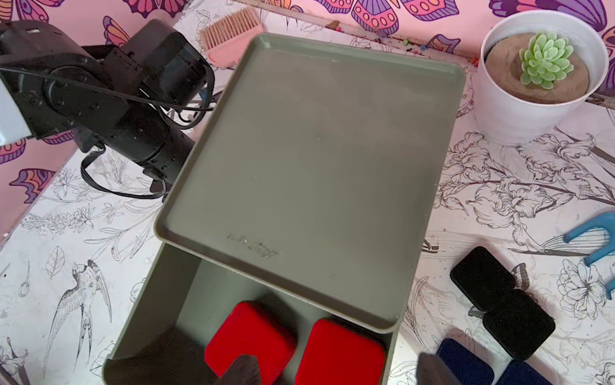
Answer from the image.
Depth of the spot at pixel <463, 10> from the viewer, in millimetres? 451mm
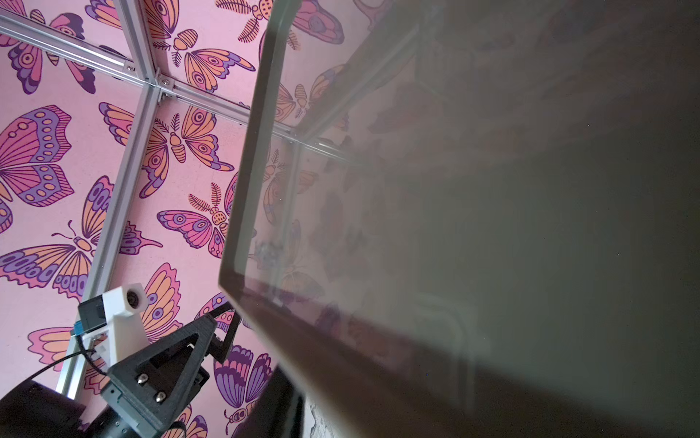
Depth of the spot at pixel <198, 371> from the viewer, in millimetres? 246mm
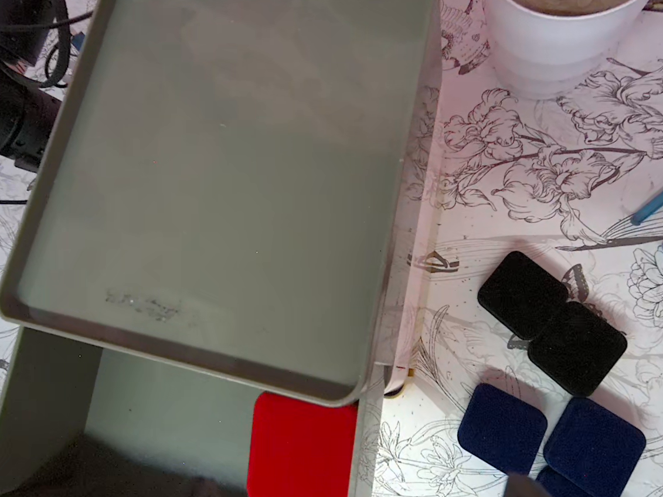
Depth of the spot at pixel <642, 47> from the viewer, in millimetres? 365mm
